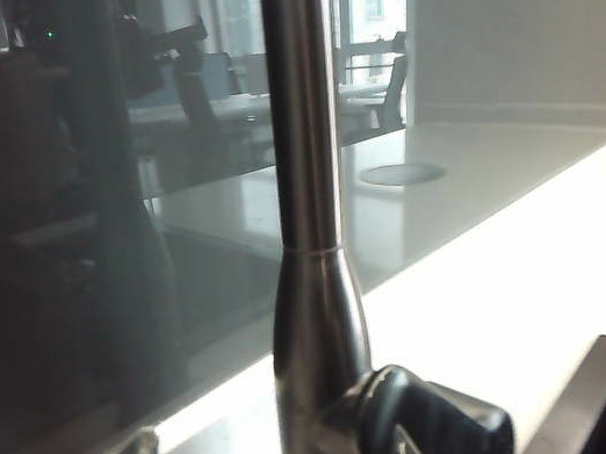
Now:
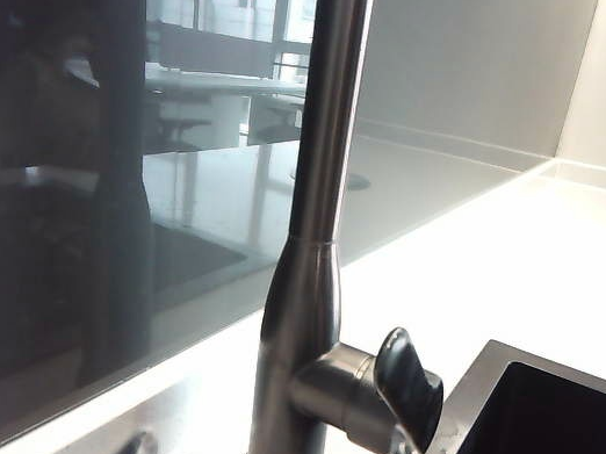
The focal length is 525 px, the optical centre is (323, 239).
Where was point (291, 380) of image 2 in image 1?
[314, 425]
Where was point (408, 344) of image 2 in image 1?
[411, 384]
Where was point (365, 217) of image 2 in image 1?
[425, 209]
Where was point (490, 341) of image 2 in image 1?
[601, 338]
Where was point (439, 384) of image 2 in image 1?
[502, 421]
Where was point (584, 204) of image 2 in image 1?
out of view
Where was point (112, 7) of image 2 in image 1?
[24, 10]
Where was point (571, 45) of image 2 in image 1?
out of view
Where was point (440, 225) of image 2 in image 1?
[526, 205]
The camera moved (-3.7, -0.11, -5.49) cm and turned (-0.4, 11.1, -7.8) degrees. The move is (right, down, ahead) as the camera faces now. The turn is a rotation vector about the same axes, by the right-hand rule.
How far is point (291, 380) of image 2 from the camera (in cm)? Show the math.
Same point in image 1: (314, 425)
Lens distortion: small
Corrected for the turn = (314, 425) rotated by (0.4, -11.1, 7.8) degrees = (185, 416)
Disparity in x = 185 - 291 = -106 px
Pixels from centre = 185 - 323 = -138 px
Depth = (focal length × move right - pixels from centre × move ahead) / disparity = (525 × (-3.7) - (-138) × (-5.49)) / (-106) = (-1942.5 - 757.62) / (-106) = -2700.12 / (-106) = 25.5 cm
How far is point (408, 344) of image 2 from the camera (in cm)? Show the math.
Same point in image 1: (411, 384)
Lens distortion: small
Corrected for the turn = (411, 384) rotated by (0.4, -11.1, 7.8) degrees = (289, 382)
Disparity in x = 289 - 408 = -119 px
Pixels from centre = 289 - 323 = -34 px
Depth = (focal length × move right - pixels from centre × move ahead) / disparity = (525 × (-3.7) - (-34) × (-5.49)) / (-119) = (-1942.5 - 186.66) / (-119) = -2129.16 / (-119) = 17.9 cm
